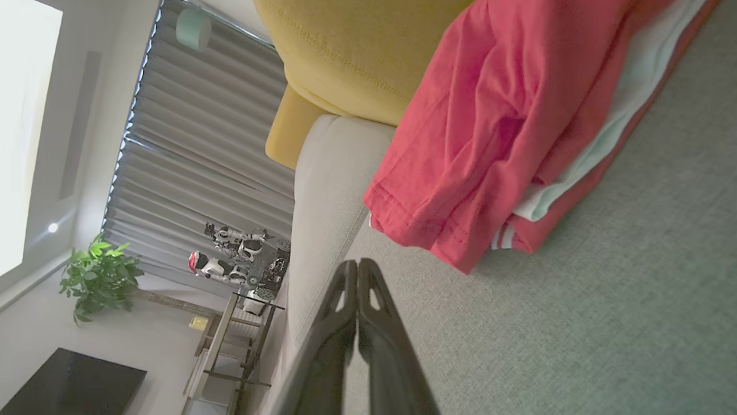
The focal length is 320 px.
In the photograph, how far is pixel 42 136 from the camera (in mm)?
2661

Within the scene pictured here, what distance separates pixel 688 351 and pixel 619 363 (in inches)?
0.88

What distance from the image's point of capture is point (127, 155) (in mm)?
3406

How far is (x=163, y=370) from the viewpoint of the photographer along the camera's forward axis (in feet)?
8.633

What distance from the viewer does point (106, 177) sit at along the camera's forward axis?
335.8cm

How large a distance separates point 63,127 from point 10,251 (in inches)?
47.50

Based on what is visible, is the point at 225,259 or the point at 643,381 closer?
the point at 643,381

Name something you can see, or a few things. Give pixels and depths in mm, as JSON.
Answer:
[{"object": "garment", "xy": [498, 121], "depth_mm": 158}]

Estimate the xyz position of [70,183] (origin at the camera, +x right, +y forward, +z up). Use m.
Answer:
(-3.065, 3.151, 0.254)

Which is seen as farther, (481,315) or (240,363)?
(240,363)

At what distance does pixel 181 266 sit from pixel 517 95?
439.4 centimetres

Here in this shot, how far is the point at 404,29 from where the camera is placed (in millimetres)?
505

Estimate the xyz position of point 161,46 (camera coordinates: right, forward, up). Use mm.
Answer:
(-2043, 3232, 1593)

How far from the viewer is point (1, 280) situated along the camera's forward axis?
2.505 m

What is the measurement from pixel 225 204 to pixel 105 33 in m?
1.928

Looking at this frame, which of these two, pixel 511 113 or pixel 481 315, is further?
pixel 481 315

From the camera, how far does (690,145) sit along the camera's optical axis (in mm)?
131

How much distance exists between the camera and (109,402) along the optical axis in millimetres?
2108
